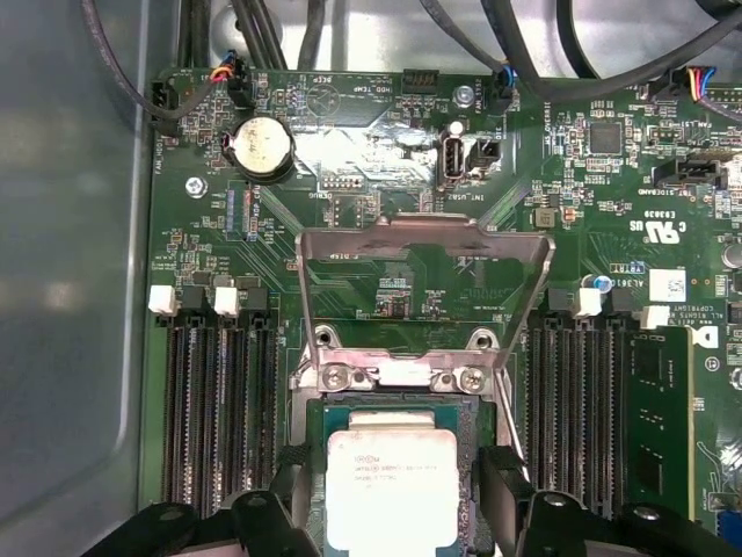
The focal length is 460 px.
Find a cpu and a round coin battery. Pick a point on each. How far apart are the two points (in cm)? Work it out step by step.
Cpu: at (391, 486), depth ≈ 14.6 cm
Round coin battery: at (257, 149), depth ≈ 15.9 cm
Offset across the image ≈ 12.1 cm
Depth offset = 15.9 − 14.6 = 1.3 cm
Total distance = √(offset across the image² + depth offset²) = √(12.1² + 1.3²) = 12.2 cm
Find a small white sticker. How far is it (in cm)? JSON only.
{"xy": [669, 284], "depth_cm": 16.4}
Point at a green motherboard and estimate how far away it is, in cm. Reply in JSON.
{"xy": [383, 173], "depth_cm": 16.5}
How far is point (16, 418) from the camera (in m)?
0.106
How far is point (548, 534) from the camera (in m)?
0.087
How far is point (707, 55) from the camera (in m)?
0.181
